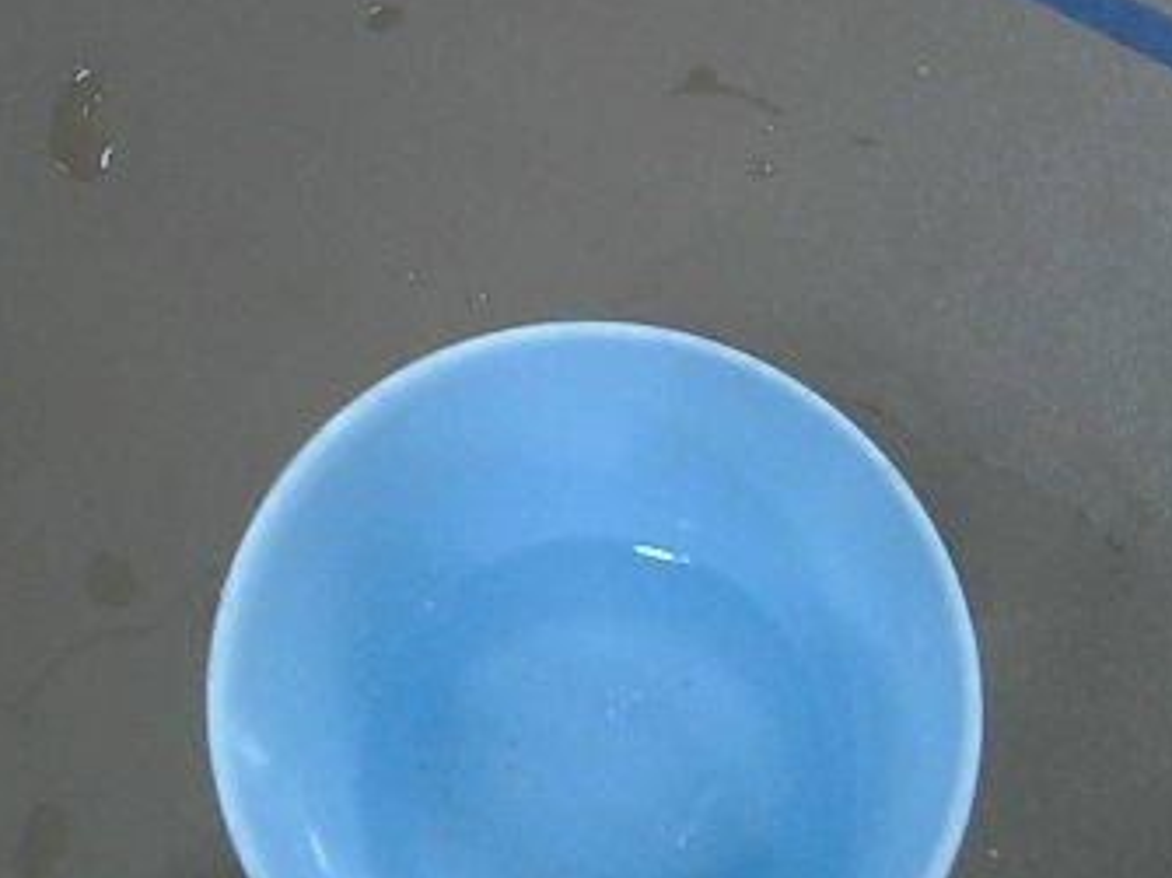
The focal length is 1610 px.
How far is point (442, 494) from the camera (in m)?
0.20
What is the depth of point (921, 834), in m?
0.16
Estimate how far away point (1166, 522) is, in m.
0.24
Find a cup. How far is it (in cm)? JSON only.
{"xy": [592, 659], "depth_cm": 22.5}
